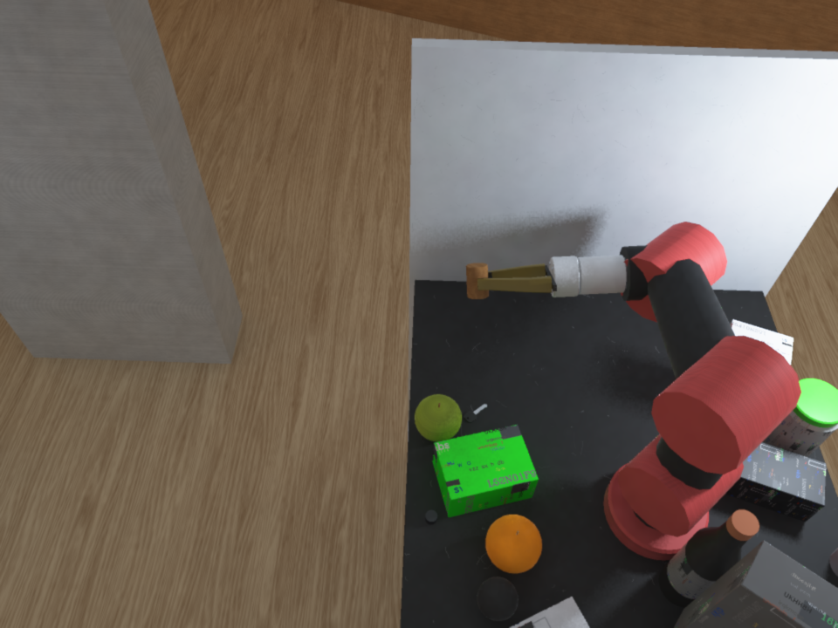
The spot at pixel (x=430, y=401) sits 106 centimetres from the camera.
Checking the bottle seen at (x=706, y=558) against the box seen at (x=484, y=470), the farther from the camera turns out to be the box.
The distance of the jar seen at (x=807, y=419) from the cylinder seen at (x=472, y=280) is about 52 centimetres.
